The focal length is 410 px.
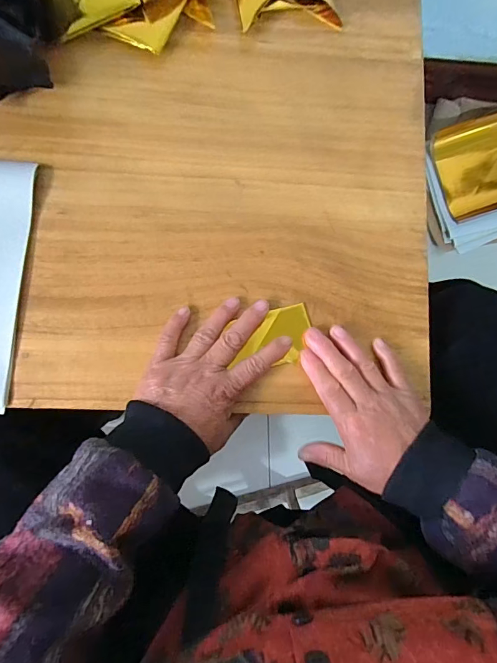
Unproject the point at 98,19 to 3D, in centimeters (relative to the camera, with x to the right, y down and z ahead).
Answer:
(-14.1, -29.4, 40.5)

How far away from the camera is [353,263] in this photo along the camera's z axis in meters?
0.387

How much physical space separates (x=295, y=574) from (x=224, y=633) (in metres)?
0.078

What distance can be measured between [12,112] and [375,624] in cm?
49.0

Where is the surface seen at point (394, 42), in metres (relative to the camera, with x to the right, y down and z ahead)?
(0.149, -0.292, 0.424)

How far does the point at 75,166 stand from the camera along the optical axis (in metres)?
0.388

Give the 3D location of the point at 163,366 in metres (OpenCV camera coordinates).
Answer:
(-0.070, 0.030, 0.341)

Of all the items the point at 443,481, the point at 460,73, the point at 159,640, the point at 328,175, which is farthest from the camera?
the point at 460,73

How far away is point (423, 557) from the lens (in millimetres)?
334

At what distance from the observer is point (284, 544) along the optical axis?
319mm

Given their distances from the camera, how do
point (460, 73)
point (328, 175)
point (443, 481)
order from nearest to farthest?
point (443, 481)
point (328, 175)
point (460, 73)

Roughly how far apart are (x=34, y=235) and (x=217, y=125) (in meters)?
0.196

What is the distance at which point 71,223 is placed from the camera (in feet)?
1.244

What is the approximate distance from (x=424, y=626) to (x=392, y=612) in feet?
0.066

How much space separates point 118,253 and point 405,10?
38.0cm

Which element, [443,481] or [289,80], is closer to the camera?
[443,481]

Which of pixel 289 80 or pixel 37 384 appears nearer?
pixel 37 384

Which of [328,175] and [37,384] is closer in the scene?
[37,384]

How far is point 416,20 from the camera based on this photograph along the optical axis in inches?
16.85

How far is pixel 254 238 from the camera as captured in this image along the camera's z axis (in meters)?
0.385

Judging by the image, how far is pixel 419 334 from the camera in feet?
1.245

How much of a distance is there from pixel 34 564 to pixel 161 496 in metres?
0.083

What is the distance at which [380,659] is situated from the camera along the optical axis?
196mm
